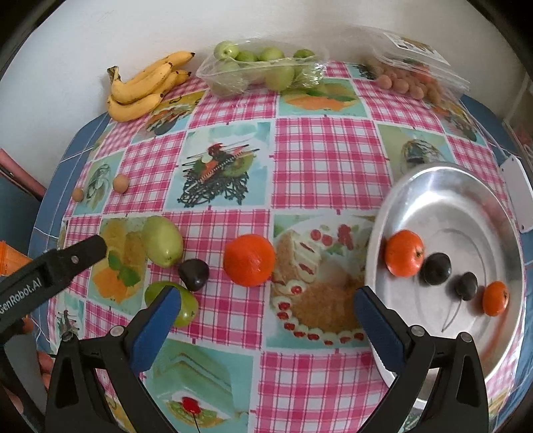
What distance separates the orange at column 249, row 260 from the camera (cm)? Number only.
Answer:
13.9
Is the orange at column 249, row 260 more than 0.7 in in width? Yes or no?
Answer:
yes
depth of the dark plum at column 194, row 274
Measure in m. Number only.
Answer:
0.158
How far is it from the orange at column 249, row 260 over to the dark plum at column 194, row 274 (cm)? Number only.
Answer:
5.3
